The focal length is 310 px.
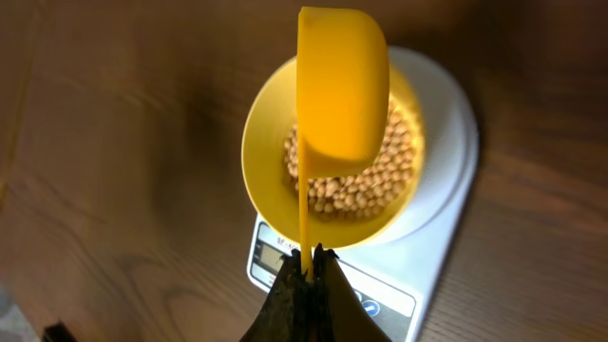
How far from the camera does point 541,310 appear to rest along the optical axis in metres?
0.188

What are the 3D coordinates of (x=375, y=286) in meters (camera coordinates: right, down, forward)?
(0.054, 0.084, 0.220)

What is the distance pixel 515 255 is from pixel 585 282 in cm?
3.5

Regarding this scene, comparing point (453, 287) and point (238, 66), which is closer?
point (453, 287)

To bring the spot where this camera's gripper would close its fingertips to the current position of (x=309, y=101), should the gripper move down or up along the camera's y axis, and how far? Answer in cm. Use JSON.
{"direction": "up", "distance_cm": 5.7}

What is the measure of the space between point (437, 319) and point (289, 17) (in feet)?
0.956

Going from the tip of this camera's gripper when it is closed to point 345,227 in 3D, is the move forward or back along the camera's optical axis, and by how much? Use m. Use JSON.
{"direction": "forward", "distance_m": 0.101}

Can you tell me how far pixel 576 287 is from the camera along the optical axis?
0.592 ft

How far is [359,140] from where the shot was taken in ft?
0.340

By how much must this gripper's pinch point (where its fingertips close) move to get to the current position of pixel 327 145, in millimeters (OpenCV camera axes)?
(9, -43, 7)

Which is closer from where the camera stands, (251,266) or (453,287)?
(453,287)

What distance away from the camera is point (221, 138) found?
33.9cm

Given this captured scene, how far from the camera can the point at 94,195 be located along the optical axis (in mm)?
473

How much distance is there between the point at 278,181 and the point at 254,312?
15.6 centimetres

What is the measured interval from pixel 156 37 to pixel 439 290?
446mm

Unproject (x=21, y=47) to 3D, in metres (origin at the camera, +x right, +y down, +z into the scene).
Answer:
(-0.622, -0.270, 0.681)

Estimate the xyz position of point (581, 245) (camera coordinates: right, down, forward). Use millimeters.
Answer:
(166, 45, 180)

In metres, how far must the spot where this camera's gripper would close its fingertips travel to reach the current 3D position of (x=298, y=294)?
0.022

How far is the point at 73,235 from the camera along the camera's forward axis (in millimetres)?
500

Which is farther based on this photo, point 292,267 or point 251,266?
point 251,266

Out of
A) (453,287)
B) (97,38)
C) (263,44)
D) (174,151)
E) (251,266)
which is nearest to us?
(453,287)

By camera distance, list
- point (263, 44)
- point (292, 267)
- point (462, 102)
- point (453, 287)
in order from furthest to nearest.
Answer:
point (263, 44)
point (453, 287)
point (462, 102)
point (292, 267)

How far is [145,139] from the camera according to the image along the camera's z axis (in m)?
0.413

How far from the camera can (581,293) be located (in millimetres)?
179

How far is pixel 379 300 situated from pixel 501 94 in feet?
0.541

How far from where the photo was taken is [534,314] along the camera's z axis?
0.189 metres

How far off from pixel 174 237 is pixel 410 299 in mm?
279
